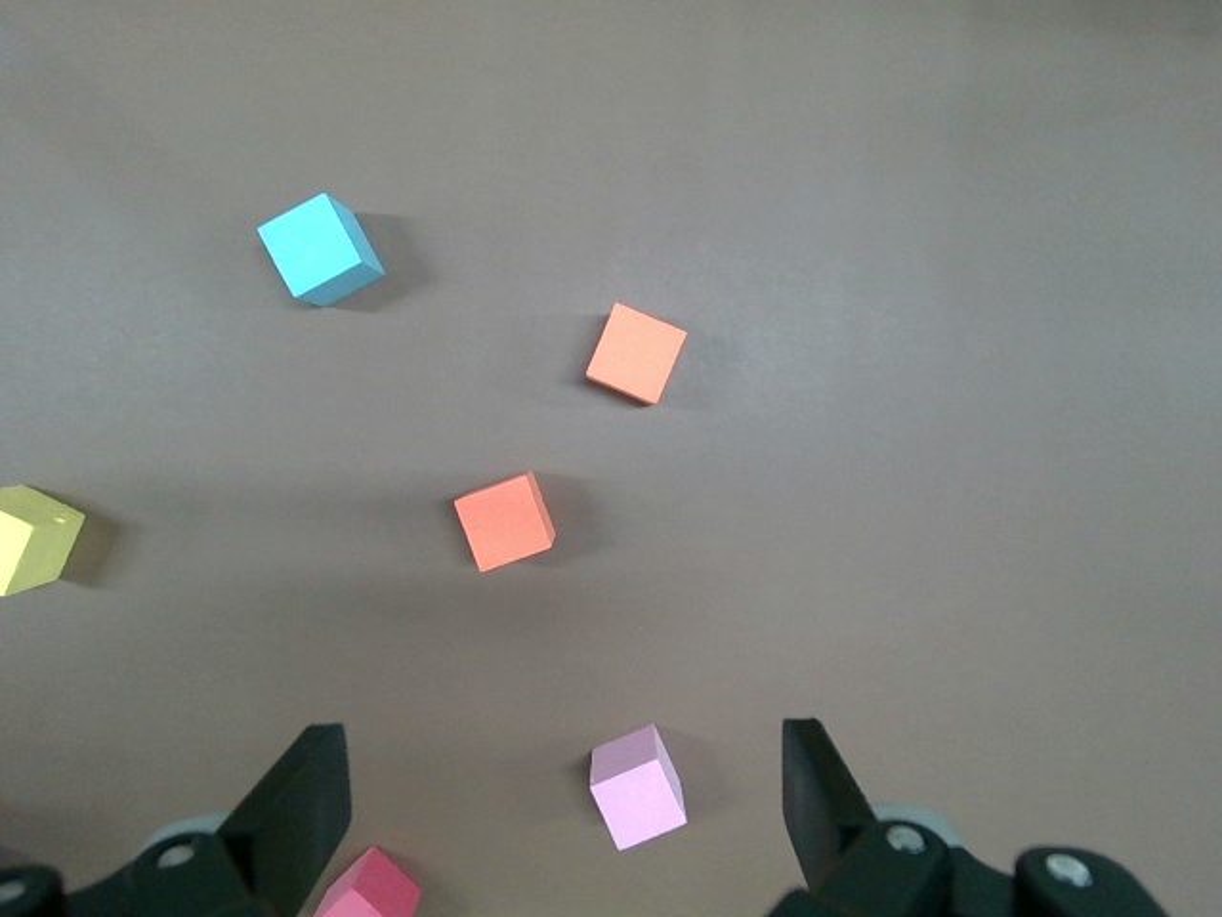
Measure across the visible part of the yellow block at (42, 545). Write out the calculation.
Actual size ≈ 7.3 cm
Endpoints: (42, 495), (42, 583)
Size in the image = 583 - 495 = 88 px
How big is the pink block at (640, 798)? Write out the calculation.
Actual size ≈ 8.3 cm
Endpoints: (615, 739), (657, 836)
Size in the image = √((657 - 615)² + (836 - 739)²) = 106 px
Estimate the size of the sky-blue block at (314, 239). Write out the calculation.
Actual size ≈ 7.2 cm
Endpoints: (297, 207), (344, 295)
Size in the image = √((344 - 297)² + (295 - 207)²) = 100 px
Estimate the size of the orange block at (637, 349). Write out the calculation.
Actual size ≈ 5.9 cm
Endpoints: (620, 390), (651, 318)
Size in the image = √((651 - 620)² + (390 - 318)²) = 78 px
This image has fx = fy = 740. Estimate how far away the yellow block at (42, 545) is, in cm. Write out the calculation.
Distance from the camera = focal length · actual size / size in the image = 740 · 7.3 / 88 = 61.4 cm
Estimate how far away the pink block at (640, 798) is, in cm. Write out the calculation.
Distance from the camera = focal length · actual size / size in the image = 740 · 8.3 / 106 = 57.9 cm
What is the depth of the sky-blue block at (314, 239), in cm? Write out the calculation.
Distance from the camera = focal length · actual size / size in the image = 740 · 7.2 / 100 = 53.3 cm
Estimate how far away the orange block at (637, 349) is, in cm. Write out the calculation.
Distance from the camera = focal length · actual size / size in the image = 740 · 5.9 / 78 = 56.0 cm
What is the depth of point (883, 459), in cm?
62.9
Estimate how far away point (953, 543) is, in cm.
63.5
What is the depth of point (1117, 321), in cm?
62.2
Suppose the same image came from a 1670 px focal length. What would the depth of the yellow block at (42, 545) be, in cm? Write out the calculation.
Distance from the camera = focal length · actual size / size in the image = 1670 · 7.3 / 88 = 138.5 cm
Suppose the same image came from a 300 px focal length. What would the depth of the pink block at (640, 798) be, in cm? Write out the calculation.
Distance from the camera = focal length · actual size / size in the image = 300 · 8.3 / 106 = 23.5 cm
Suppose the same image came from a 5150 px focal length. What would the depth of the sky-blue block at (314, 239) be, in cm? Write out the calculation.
Distance from the camera = focal length · actual size / size in the image = 5150 · 7.2 / 100 = 370.8 cm
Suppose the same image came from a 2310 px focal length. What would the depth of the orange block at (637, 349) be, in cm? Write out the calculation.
Distance from the camera = focal length · actual size / size in the image = 2310 · 5.9 / 78 = 174.7 cm
